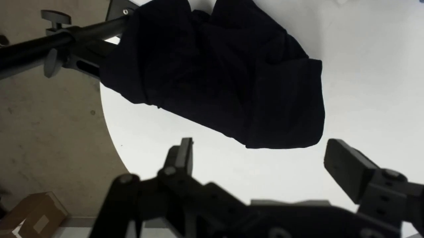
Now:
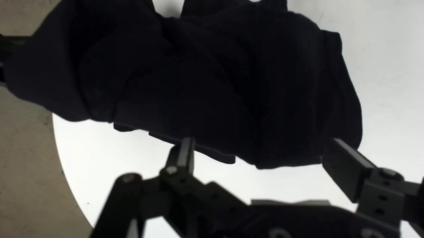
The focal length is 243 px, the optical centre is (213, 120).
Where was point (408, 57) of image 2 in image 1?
[398, 66]
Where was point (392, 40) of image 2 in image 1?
[387, 50]
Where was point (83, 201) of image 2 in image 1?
[118, 143]
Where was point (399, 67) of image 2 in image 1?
[389, 74]
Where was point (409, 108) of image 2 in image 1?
[391, 108]
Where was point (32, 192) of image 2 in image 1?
[65, 125]
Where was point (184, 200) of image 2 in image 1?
on the gripper
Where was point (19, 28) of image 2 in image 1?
out of view
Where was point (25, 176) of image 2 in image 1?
[59, 111]
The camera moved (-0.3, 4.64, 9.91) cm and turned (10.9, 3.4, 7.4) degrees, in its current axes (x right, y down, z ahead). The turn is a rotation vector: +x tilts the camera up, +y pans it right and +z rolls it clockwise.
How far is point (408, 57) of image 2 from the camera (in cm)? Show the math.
Same point in image 1: (398, 66)
Lens distortion: small
Without the rotation = (398, 66) rotated by (-10.9, -3.4, -7.4) degrees = (366, 94)
Parallax in x = 366 - 408 = -42 px
Pixels from centre = 366 - 213 = 153 px
Depth = (focal length · move right - pixels from centre · move ahead) / parallax = (243 · (-0.3) - 153 · 9.91) / (-42) = (-72.9 - 1516.23) / (-42) = -1589.13 / (-42) = 37.8 cm
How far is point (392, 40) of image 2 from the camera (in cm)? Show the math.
Same point in image 1: (387, 50)
Lens distortion: small
Without the rotation = (387, 50) rotated by (-10.9, -3.4, -7.4) degrees = (353, 81)
Parallax in y = 81 - 40 = 41 px
Pixels from centre = 81 - 120 = -39 px
Depth = (focal length · move down - pixels from centre · move ahead) / parallax = (243 · 4.64 - (-39) · 9.91) / 41 = (1127.52 - (-386.49)) / 41 = 1514.01 / 41 = 36.9 cm
